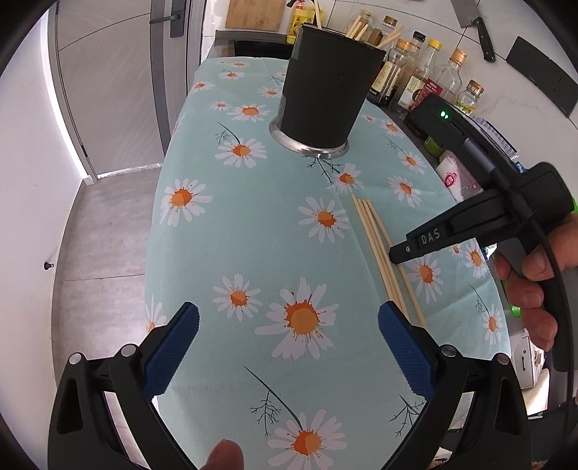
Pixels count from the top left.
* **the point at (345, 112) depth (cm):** 23.1
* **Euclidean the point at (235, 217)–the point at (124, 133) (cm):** 140.1
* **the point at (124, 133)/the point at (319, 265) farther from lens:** point at (124, 133)
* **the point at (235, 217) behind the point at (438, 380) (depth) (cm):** 14.9
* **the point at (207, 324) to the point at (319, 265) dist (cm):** 10.8
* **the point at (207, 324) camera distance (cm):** 15.2
